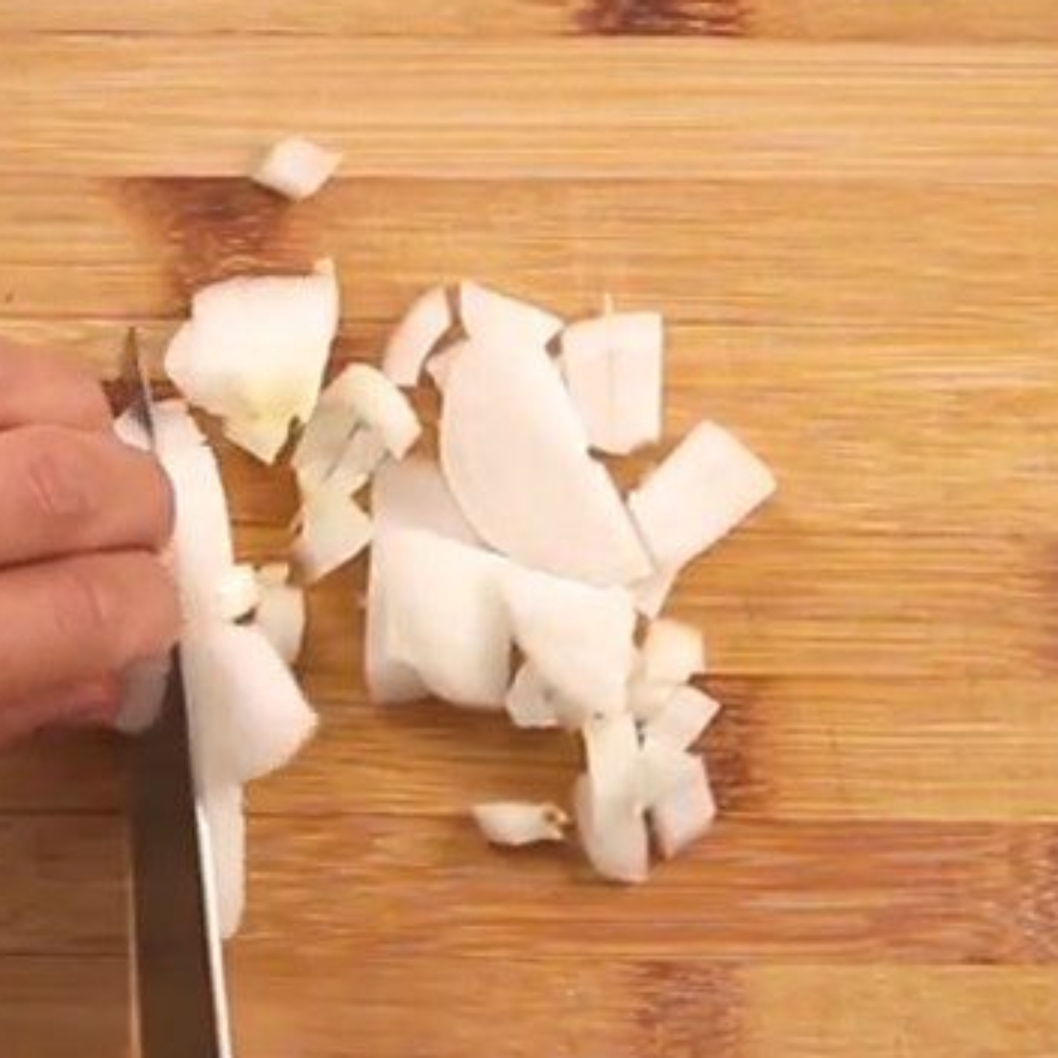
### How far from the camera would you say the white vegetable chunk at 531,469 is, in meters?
0.738 meters

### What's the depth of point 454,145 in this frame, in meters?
0.747 meters

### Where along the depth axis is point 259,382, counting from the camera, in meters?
0.737 meters

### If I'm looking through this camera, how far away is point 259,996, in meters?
0.736 meters

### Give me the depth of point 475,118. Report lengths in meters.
0.747 meters

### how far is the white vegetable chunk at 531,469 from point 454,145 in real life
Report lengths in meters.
0.058 meters

